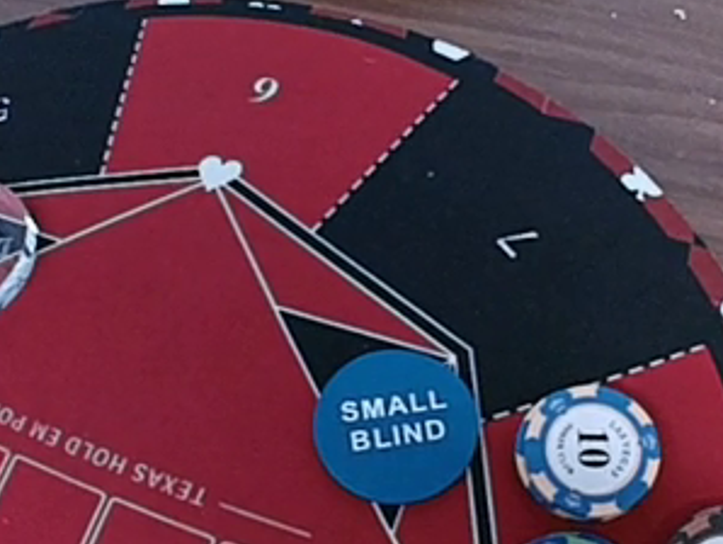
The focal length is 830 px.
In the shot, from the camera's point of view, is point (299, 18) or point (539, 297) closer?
point (539, 297)

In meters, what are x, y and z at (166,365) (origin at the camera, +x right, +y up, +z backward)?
(-0.062, -0.030, -0.257)

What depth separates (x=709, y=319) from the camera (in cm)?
25.5

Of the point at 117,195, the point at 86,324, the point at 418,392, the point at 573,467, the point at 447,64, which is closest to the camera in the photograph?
the point at 573,467

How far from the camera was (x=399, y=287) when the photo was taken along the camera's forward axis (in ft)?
0.879

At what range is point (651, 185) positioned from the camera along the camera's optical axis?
28.4 cm

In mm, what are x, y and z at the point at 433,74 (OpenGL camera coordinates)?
(28, 78, -318)

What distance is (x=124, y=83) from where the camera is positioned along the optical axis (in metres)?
0.325

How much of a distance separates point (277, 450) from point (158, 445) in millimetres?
37

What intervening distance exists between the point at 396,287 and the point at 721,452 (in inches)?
4.58

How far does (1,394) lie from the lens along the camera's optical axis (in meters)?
0.254

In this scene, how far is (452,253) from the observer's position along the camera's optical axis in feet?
0.898

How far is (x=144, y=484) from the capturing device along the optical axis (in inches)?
9.33

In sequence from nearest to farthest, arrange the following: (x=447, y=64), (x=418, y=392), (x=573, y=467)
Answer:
(x=573, y=467), (x=418, y=392), (x=447, y=64)

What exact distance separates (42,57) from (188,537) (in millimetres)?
224

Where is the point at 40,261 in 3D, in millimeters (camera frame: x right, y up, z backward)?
(-116, 4, -281)

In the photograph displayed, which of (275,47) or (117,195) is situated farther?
(275,47)

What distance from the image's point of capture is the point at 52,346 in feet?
0.862

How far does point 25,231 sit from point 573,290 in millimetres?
192

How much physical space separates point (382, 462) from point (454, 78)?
0.517 ft

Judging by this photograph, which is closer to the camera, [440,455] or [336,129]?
[440,455]

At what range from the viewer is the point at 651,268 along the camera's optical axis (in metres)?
0.267

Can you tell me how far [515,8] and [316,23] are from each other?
3.40 inches
